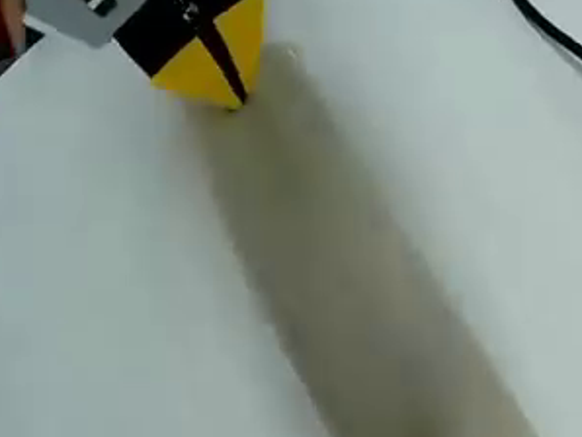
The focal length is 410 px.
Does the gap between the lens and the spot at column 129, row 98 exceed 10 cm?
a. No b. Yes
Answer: b. Yes
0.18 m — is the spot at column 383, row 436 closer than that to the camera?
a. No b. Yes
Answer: b. Yes
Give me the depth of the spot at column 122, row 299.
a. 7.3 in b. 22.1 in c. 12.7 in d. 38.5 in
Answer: a. 7.3 in
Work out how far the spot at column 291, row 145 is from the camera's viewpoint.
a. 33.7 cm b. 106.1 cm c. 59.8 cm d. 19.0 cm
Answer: d. 19.0 cm
